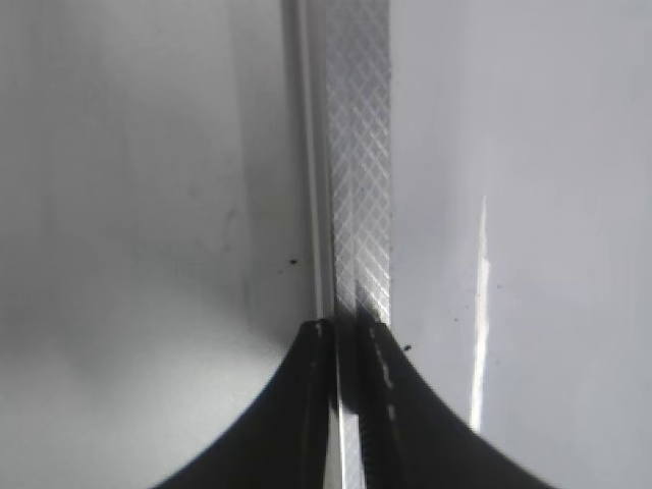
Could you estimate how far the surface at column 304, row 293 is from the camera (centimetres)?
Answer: Depth: 11.1 centimetres.
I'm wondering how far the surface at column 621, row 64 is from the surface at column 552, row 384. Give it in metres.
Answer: Roughly 0.085 metres.
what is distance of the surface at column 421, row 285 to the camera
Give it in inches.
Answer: Close to 4.6 inches.
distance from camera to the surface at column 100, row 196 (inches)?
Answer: 3.6 inches, roughly.
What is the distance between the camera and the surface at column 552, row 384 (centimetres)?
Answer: Somewhere near 14.1 centimetres.
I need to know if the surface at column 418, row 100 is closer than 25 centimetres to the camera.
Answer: yes
